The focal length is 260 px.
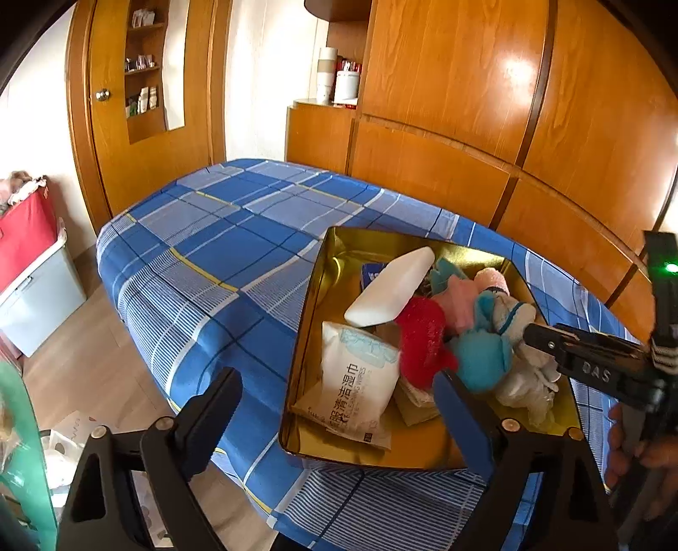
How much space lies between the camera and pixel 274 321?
26.8cm

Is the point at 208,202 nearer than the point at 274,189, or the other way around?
the point at 208,202

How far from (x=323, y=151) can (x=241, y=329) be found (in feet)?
1.887

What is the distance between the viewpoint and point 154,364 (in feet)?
0.757

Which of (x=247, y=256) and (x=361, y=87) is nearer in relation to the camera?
(x=247, y=256)

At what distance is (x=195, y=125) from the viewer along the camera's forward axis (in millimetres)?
1193

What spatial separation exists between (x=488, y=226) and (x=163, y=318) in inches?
24.38

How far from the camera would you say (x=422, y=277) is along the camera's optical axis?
0.231 meters

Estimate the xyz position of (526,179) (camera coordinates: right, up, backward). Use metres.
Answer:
(0.387, 0.238, -0.386)

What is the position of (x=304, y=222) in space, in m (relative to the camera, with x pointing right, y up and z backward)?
(-0.053, 0.121, -0.418)

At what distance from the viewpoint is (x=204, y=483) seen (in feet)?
1.700

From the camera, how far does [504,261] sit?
1.057 feet

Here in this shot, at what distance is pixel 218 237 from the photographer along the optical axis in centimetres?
36.6

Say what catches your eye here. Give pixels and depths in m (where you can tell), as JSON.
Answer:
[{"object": "gold tin tray", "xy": [305, 339]}, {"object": "grey bin", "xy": [38, 271]}, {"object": "bed", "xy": [220, 237], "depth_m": 0.365}, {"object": "teal cloth", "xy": [483, 356], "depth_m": 0.192}, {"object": "white oblong case", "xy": [390, 288], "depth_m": 0.213}, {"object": "red sock", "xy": [424, 343], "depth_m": 0.194}]

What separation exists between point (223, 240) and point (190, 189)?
0.263 metres

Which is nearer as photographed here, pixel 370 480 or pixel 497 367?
pixel 370 480

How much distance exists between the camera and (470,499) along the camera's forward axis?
0.147 m

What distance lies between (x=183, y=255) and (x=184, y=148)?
1445 mm
